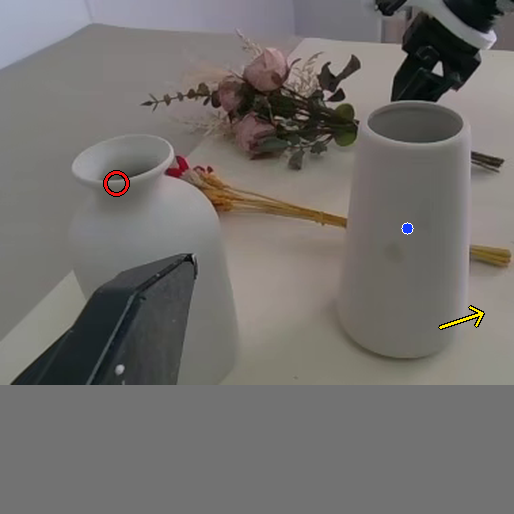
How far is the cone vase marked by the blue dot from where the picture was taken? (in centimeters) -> 26.7 cm
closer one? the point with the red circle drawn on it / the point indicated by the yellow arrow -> the point with the red circle drawn on it
